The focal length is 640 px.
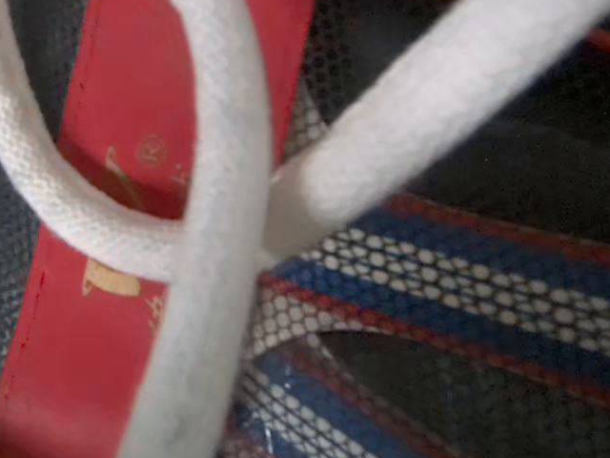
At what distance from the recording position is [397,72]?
9.0cm

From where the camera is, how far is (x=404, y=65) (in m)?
0.090

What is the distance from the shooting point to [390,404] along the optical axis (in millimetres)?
173

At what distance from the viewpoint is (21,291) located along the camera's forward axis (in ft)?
0.538

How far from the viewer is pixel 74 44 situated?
6.00 inches

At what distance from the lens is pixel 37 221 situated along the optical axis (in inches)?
6.35

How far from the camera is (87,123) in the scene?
154mm
